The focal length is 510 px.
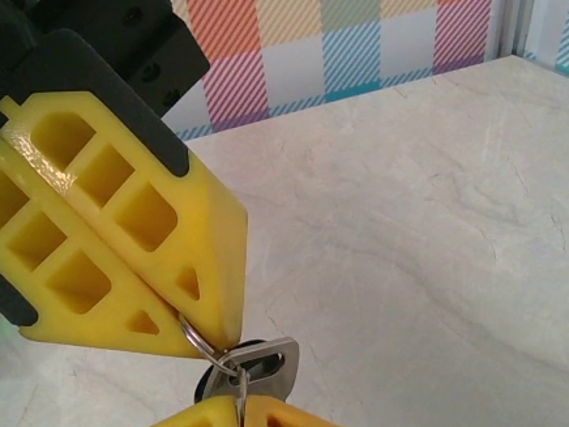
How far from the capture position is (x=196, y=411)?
0.268ft

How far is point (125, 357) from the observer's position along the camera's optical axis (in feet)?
1.254

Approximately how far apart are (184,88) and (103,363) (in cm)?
29.0

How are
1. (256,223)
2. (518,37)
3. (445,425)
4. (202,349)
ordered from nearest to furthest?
(202,349)
(445,425)
(256,223)
(518,37)

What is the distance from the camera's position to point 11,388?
36.6 cm

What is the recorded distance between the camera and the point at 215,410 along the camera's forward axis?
8.2cm

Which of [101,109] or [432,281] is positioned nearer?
[101,109]

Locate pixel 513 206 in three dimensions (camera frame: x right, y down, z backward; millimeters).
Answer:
(207, -5, -488)

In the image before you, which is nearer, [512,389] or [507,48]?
[512,389]

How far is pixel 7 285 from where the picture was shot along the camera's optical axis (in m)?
0.097

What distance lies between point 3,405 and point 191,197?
0.350 metres

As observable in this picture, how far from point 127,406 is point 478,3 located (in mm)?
729

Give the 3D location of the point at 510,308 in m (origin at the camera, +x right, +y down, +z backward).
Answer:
(0.166, 0.070, -0.391)

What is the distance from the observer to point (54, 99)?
9.9cm

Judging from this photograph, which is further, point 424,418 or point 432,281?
point 432,281

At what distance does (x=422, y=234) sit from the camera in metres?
0.469

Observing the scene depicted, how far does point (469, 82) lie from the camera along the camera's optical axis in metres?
0.713

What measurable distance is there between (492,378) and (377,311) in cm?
9.1

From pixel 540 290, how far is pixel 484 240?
0.217 feet

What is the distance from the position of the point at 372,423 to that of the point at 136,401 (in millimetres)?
162

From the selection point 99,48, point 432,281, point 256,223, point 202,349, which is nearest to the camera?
point 202,349

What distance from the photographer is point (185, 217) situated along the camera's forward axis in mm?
99

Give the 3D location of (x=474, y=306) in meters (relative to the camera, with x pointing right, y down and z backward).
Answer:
(0.141, 0.070, -0.396)
